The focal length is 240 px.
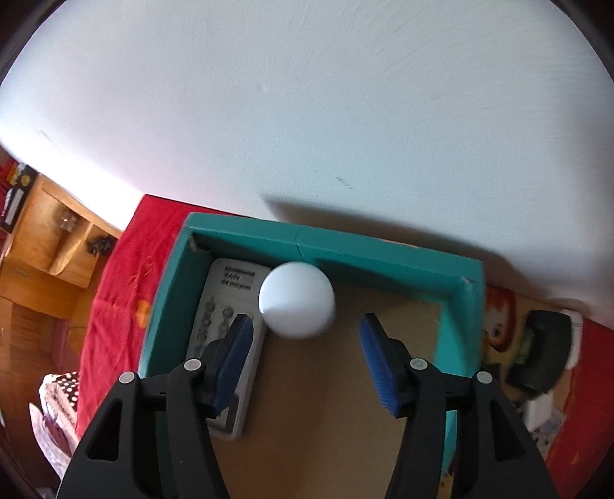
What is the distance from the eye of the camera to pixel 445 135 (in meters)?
0.067

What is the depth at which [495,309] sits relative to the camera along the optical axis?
12.7 centimetres

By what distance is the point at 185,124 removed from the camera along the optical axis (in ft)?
0.344

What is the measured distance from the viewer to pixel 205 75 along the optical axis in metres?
0.072

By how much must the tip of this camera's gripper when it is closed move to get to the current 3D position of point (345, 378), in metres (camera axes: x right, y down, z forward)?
(0.023, 0.038, 0.002)

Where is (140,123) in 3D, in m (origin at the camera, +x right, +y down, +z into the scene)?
(-0.111, -0.089, 0.109)

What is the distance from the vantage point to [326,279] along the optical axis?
11.6cm

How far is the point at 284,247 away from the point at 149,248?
0.163m

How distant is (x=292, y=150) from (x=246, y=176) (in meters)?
0.046

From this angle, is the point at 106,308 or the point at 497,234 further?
the point at 106,308

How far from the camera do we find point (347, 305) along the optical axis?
5.86 inches

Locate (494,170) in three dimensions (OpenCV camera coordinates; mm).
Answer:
(77, -35, 68)

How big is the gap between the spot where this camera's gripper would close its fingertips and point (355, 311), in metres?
0.036

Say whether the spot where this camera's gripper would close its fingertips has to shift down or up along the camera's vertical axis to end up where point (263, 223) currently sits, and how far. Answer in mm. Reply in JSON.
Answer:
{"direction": "up", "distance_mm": 53}

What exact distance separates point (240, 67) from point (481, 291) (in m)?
0.148

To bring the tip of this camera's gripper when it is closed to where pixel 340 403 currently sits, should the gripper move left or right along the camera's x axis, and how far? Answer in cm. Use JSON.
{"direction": "right", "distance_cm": 2.0}

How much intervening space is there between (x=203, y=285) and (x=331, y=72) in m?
0.142

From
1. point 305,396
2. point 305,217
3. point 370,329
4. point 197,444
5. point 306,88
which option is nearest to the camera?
point 197,444

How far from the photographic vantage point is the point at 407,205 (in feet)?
0.371

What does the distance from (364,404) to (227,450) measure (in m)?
0.100

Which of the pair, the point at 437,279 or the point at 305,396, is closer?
the point at 437,279

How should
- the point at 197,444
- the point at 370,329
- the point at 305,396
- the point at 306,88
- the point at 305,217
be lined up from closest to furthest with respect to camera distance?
1. the point at 197,444
2. the point at 306,88
3. the point at 370,329
4. the point at 305,396
5. the point at 305,217

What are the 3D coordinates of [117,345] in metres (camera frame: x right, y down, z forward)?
(-0.177, 0.083, 0.157)

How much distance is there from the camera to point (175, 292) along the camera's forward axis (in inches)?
4.82

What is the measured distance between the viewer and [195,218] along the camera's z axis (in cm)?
12.6
